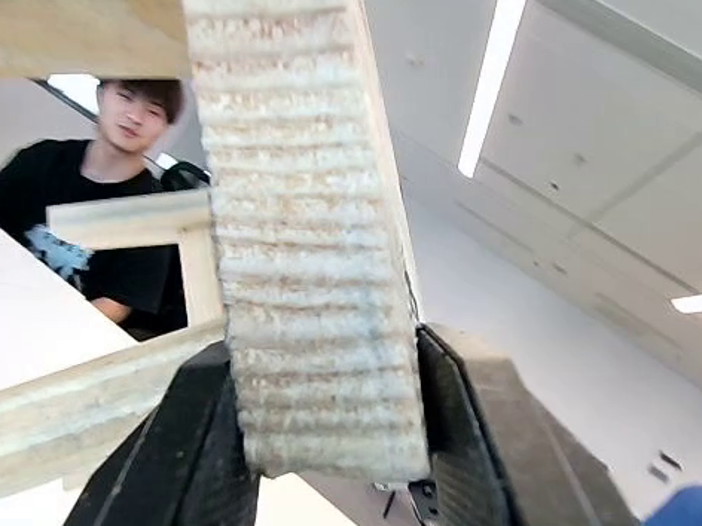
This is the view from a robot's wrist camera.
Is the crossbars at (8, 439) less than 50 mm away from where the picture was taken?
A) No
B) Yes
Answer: A
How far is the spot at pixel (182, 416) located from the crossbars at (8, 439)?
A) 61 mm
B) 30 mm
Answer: A
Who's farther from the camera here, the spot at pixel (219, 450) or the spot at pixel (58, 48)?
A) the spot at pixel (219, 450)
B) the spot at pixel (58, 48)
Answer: B
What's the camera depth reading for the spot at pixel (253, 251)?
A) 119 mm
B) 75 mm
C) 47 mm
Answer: B
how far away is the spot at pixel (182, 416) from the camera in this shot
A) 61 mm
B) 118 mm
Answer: A
